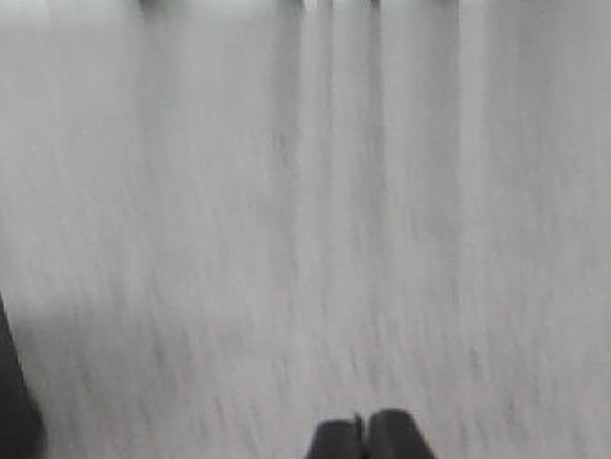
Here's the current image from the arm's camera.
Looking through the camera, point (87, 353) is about 282 mm away.
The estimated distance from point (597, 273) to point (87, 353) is 169 mm.
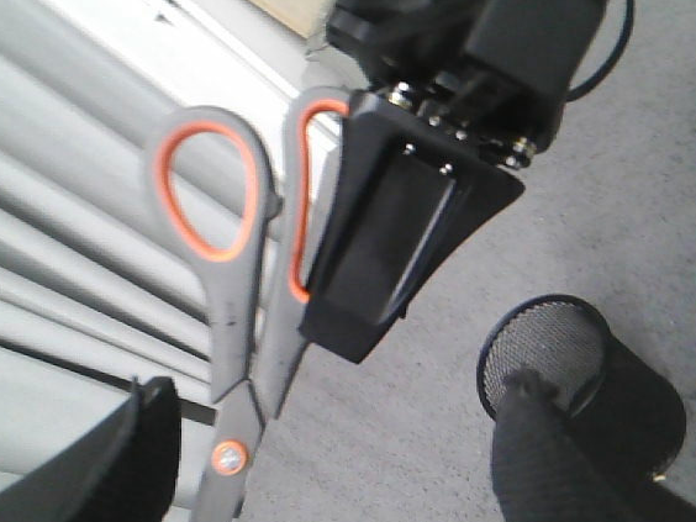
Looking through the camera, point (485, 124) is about 160 mm away.
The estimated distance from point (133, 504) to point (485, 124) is 121 mm.
